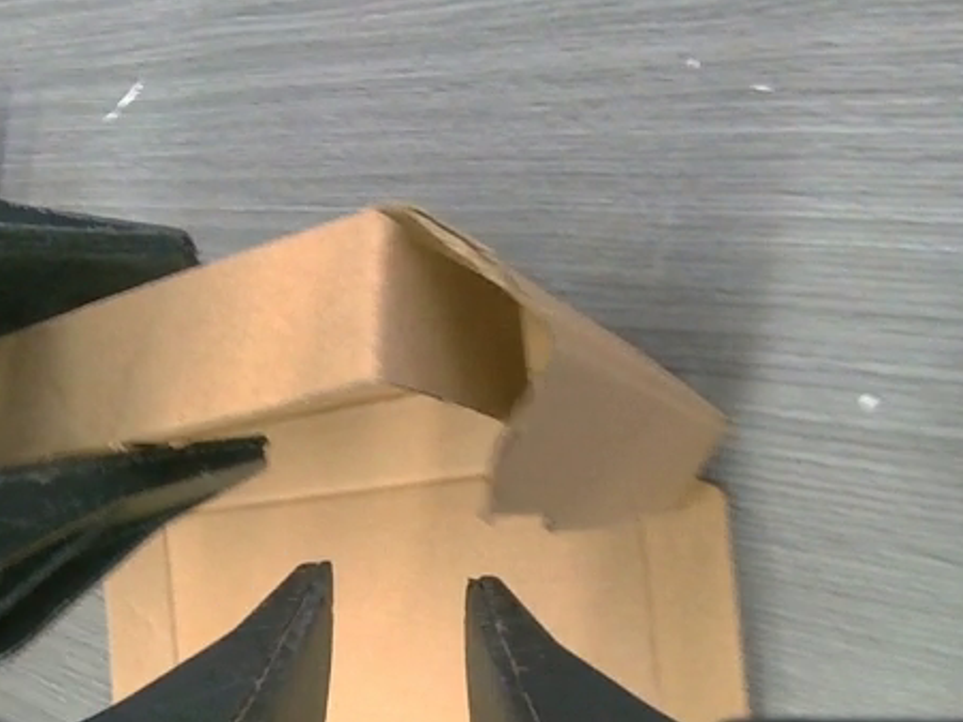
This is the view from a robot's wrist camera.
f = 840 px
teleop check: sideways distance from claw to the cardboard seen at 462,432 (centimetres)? 1.9 centimetres to the right.
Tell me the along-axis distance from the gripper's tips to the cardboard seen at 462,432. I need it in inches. ~4.1 inches.
